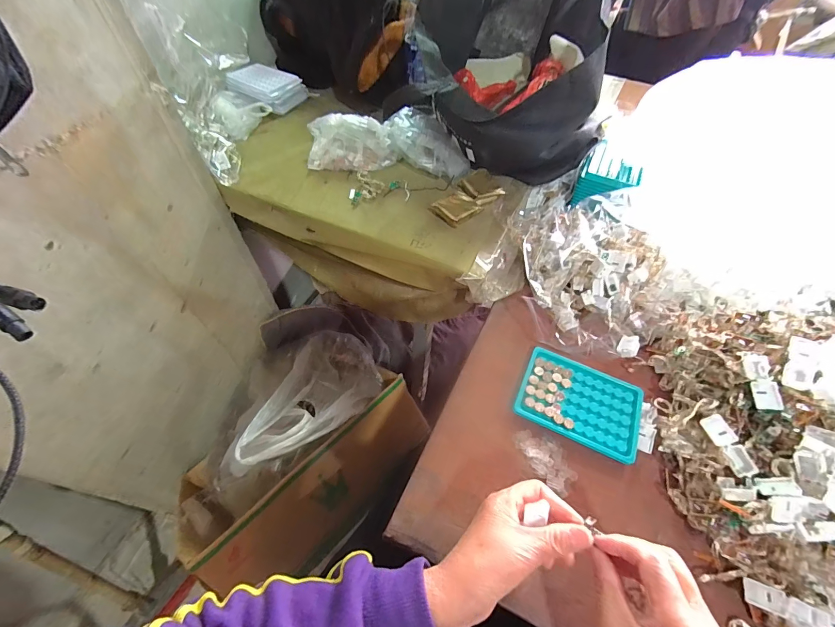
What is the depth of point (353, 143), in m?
0.59
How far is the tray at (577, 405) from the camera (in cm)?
42.2
